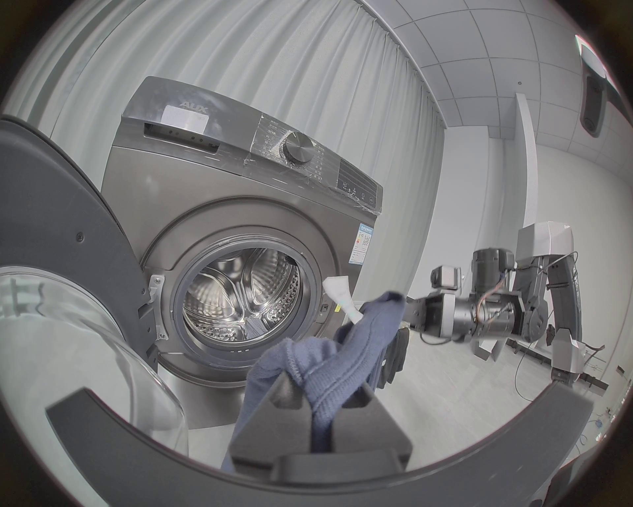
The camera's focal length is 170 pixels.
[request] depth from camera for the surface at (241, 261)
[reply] Around 0.578 m.
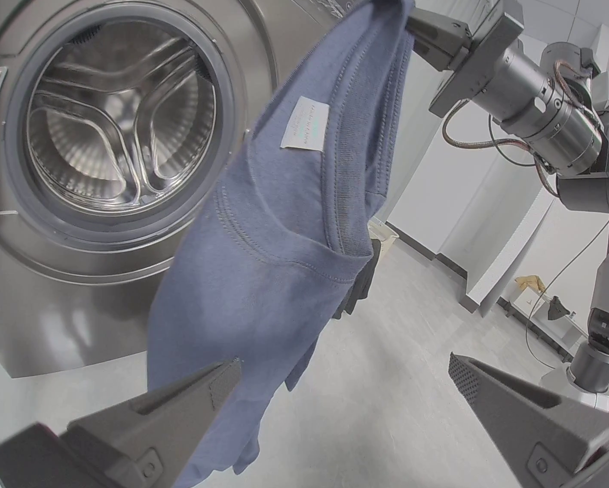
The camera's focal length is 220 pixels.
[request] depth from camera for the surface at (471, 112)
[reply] Around 1.677 m.
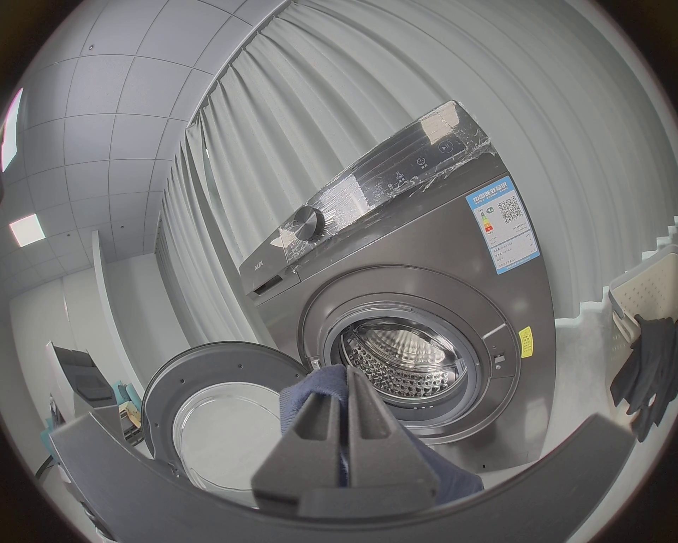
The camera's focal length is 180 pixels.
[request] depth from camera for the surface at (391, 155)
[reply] Around 0.227 m.
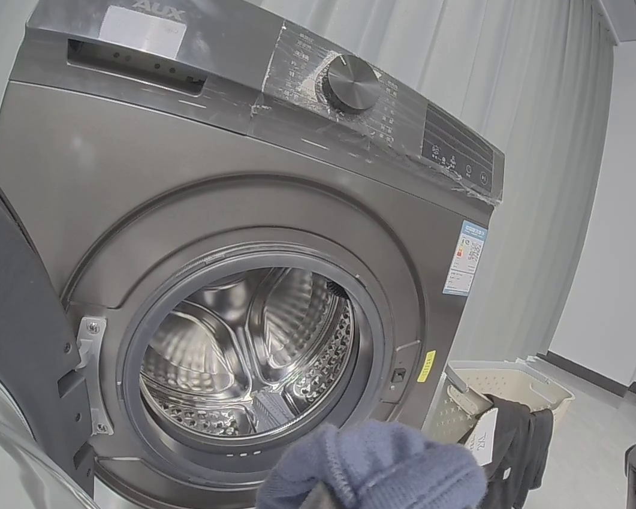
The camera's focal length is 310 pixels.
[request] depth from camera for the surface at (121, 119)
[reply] Around 0.230 m.
